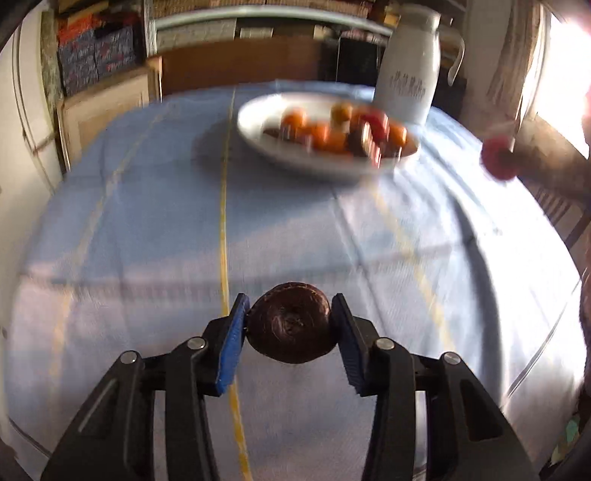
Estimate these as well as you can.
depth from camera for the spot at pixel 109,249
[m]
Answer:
It's about 0.165 meters away.
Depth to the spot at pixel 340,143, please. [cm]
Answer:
The spot at pixel 340,143 sits about 21.8 centimeters away.
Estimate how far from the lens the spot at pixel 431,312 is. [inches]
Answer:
Roughly 6.1 inches.
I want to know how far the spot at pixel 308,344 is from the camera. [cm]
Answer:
Approximately 9.8 centimeters.
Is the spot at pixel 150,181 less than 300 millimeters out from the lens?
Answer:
yes
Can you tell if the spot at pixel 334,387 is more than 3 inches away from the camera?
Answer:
yes
